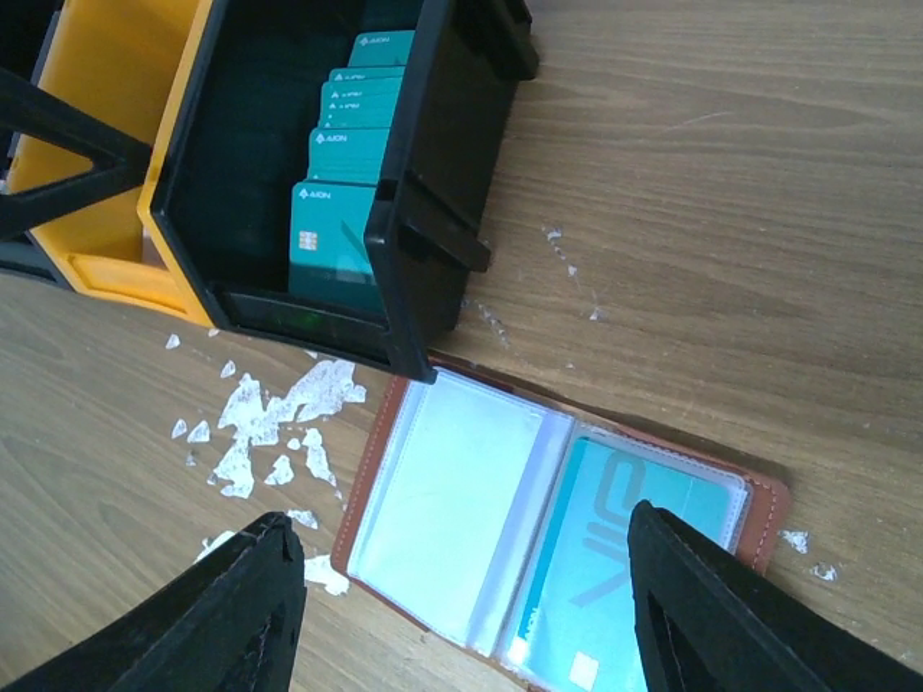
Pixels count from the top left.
**To put the teal credit card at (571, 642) where the black bin at (235, 162) is, should it go right or left in the photo?**
left

**Does a 4 cm forward stroke of the gripper leave the fingertips short of the teal credit card? (yes/no)**
yes

